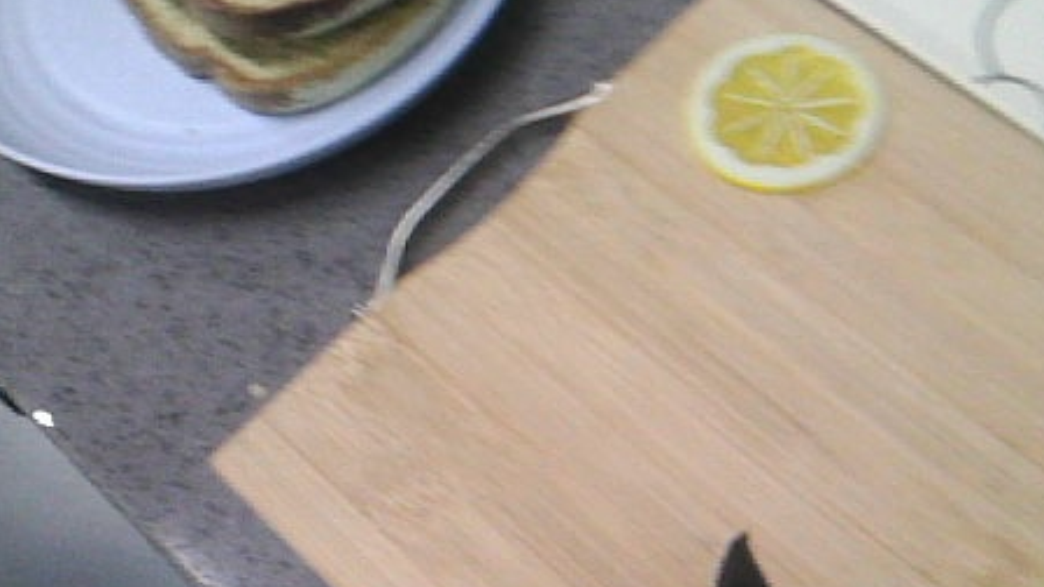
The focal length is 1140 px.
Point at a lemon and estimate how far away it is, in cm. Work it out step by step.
Position in the image: (784, 110)
Endpoints: (688, 111), (882, 111)
Span in the image = 882 − 688 = 194 px
Physical span ≈ 5.8 cm
Depth = focal length × physical span / span in the image = 1140 × 5.8 / 194 = 34.1 cm
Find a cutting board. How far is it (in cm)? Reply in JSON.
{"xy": [944, 373], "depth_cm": 32.4}
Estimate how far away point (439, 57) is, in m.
0.361
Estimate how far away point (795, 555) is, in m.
0.309
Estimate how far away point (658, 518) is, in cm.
31.6
